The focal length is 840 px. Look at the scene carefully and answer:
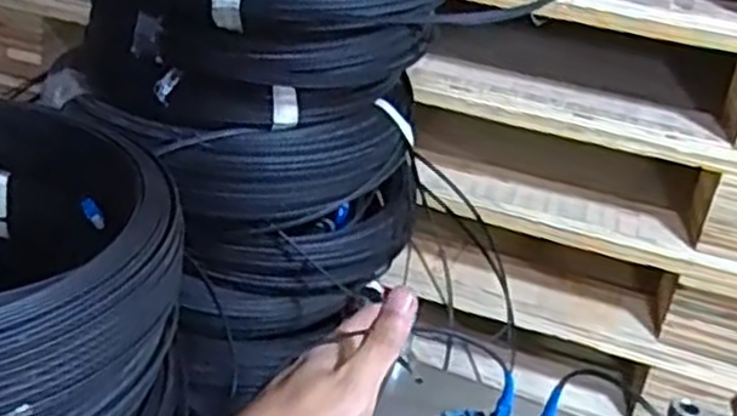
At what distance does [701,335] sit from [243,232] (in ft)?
1.811

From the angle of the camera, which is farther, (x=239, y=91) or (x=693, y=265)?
(x=693, y=265)

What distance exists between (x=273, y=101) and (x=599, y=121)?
1.270 ft

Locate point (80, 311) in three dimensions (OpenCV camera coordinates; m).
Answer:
(-0.143, 0.051, 0.412)

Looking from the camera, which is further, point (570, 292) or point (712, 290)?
point (570, 292)

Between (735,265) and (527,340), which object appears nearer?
(735,265)

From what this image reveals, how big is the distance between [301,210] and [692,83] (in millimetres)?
663

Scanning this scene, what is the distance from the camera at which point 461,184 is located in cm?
96.0

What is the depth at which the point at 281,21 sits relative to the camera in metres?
0.611

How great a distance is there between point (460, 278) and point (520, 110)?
8.68 inches

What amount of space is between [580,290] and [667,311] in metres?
0.110

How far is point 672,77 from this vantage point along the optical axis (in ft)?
3.651

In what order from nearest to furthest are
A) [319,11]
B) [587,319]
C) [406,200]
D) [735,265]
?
[319,11], [406,200], [735,265], [587,319]

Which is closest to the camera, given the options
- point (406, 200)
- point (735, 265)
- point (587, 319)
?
point (406, 200)

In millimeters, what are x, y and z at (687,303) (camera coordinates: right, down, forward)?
(341, 101, 946)

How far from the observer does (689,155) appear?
865 millimetres

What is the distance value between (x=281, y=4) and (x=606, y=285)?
2.023 ft

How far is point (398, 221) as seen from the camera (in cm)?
75.3

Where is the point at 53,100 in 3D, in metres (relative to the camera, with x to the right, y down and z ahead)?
(-0.264, -0.090, 0.683)

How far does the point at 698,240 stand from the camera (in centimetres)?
90.6

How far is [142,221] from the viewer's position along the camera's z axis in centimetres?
43.8

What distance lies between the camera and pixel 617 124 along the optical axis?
0.875 m

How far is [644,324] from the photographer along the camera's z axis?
98.4cm
